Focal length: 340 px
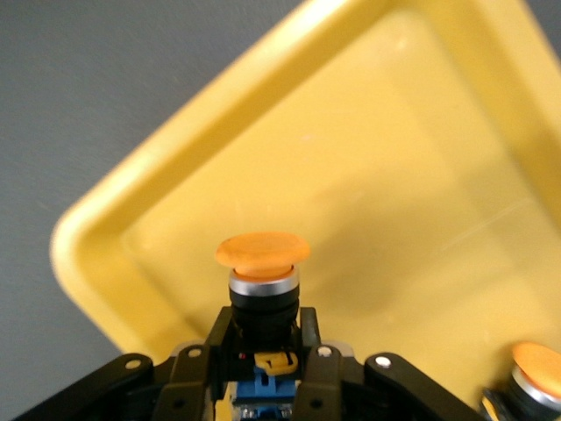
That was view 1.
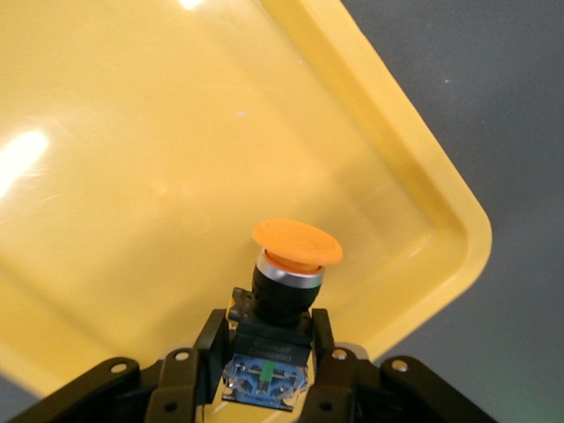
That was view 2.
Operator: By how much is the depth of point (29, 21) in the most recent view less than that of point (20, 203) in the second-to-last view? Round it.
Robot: 4cm
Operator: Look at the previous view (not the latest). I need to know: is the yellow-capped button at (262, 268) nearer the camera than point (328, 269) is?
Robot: Yes
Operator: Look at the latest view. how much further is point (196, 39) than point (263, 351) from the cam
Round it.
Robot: Roughly 4cm
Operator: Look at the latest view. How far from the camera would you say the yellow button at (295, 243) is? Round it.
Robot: Roughly 13cm
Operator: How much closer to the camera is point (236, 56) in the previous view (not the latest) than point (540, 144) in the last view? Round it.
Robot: 3cm
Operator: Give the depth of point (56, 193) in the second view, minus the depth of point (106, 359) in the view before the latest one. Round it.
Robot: -5cm
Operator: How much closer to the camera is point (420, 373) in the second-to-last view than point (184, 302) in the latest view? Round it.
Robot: 12cm
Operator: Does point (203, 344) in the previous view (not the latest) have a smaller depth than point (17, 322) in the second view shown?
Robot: Yes
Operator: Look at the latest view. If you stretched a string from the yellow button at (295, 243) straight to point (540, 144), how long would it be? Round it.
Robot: Roughly 19cm
